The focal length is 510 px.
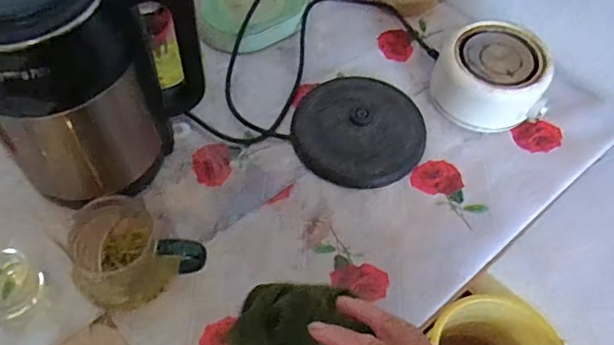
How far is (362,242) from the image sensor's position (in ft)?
1.736

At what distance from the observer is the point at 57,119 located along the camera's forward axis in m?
0.434

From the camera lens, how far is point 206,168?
1.867 ft

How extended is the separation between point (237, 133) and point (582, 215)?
1.771 feet

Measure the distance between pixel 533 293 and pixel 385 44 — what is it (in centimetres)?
54.0

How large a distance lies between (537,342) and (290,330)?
79.9cm

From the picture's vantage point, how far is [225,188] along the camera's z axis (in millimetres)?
559

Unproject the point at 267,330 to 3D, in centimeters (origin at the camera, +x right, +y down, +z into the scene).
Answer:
(-2.9, 11.5, 36.3)

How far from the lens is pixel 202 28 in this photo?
659mm

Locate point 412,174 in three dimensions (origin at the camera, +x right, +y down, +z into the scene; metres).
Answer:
(0.115, 0.003, 0.573)

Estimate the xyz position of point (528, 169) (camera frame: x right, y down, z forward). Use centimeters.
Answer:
(24.2, -0.2, 57.8)

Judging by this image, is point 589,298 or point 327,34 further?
point 589,298

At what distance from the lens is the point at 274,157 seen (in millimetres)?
577

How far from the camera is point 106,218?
0.454 m

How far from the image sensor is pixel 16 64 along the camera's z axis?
1.266 ft

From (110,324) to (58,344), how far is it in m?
0.049

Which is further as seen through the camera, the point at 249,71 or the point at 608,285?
the point at 608,285

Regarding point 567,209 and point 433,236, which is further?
point 567,209

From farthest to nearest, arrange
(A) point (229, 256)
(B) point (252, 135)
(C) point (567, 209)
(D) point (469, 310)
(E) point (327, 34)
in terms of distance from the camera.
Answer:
(D) point (469, 310), (C) point (567, 209), (E) point (327, 34), (B) point (252, 135), (A) point (229, 256)

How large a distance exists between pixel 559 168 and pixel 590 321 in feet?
1.388

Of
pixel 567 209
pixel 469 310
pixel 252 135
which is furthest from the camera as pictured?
pixel 469 310

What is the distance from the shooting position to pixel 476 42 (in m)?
0.585

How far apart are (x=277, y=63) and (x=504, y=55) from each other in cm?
26.3
